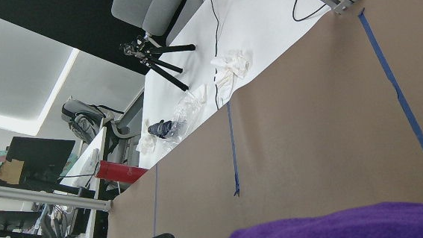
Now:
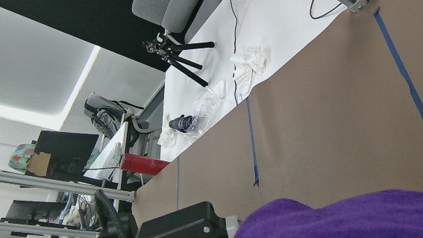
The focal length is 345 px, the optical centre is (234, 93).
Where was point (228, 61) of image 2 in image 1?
[209, 64]
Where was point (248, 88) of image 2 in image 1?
[229, 92]
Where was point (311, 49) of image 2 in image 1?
[294, 52]
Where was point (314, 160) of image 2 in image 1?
[297, 168]
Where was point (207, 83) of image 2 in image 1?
[188, 87]
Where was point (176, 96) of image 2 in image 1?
[156, 101]
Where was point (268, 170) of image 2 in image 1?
[250, 179]
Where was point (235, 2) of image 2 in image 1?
[216, 4]
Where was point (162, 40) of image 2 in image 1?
[140, 42]
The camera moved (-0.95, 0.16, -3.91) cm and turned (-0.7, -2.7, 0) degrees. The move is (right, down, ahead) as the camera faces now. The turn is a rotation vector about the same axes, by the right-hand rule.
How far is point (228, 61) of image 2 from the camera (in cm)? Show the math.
Match in image 1: (209, 64)
Lens distortion: small
Corrected for the turn = (209, 64) rotated by (0.7, 2.7, 0) degrees = (225, 60)
Shift in x = 225 - 228 = -3 px, too small to triangulate
Depth by eye ≈ 130.4 cm
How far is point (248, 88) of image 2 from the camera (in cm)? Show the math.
Match in image 1: (229, 92)
Lens distortion: small
Corrected for the turn = (229, 92) rotated by (0.7, 2.7, 0) degrees = (245, 88)
Shift in x = 245 - 248 = -3 px, too small to triangulate
Depth by eye ≈ 113.3 cm
